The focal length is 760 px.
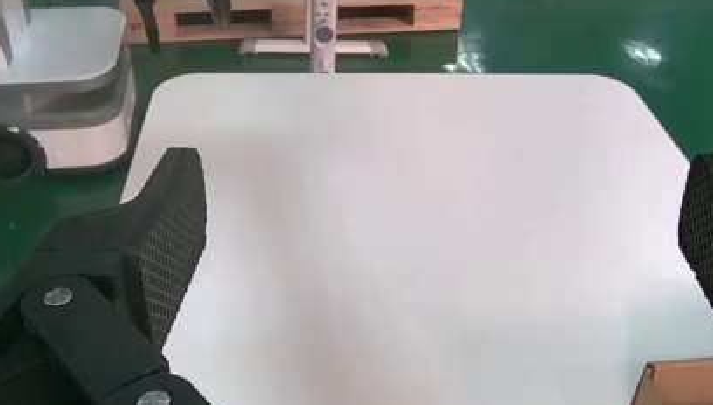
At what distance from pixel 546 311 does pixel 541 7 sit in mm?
2471

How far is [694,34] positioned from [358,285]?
2.507m

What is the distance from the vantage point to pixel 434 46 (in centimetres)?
263.4

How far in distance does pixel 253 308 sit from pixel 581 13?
254.6 centimetres

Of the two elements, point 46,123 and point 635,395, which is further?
point 46,123

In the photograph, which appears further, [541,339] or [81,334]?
[541,339]

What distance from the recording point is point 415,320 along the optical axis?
62.6 centimetres

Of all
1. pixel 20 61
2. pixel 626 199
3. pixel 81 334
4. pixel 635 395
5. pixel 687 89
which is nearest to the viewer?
pixel 81 334

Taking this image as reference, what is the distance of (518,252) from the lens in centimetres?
67.7

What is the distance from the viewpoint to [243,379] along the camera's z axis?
1.940 ft

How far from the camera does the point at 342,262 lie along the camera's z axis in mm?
681

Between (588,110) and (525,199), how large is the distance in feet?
0.579

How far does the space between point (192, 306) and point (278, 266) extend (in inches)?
3.14

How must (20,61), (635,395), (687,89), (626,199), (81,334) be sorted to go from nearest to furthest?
(81,334) → (635,395) → (626,199) → (20,61) → (687,89)

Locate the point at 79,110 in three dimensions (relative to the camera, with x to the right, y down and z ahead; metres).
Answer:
(-0.680, -0.229, 1.902)

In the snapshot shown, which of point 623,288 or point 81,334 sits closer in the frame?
point 81,334

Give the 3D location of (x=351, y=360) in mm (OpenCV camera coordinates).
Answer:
(-3, 120, 599)

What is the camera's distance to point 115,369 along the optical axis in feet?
0.297

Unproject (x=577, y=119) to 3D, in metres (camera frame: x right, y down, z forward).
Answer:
(0.247, -0.092, 0.828)

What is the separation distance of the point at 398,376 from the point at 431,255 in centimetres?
13.1

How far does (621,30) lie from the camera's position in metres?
2.734

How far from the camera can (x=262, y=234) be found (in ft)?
2.341

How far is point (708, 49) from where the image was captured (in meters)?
2.618
